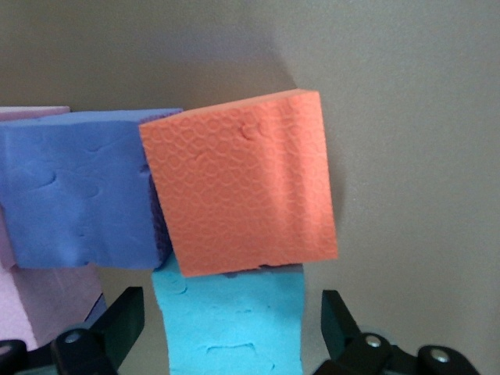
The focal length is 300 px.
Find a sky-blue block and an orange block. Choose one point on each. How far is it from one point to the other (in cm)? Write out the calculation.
Sky-blue block: at (233, 323), depth ≈ 12.4 cm
Orange block: at (238, 167), depth ≈ 10.0 cm
Difference across the image ≈ 6.2 cm
Depth difference = 12.4 − 10.0 = 2.4 cm
Total distance = √(difference across the image² + depth difference²) = √(6.2² + 2.4²) = 6.6 cm
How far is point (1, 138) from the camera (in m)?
0.105
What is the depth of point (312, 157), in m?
0.098
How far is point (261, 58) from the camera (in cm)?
14.6
